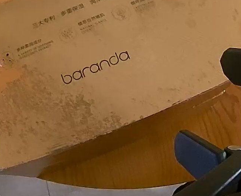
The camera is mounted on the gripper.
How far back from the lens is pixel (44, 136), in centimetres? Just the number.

21.4

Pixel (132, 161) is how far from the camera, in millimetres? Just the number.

293

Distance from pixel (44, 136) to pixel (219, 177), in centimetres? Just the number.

16.0

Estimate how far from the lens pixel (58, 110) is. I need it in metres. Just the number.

0.217

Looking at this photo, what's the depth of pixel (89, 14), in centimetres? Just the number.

23.4

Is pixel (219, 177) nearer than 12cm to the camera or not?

yes

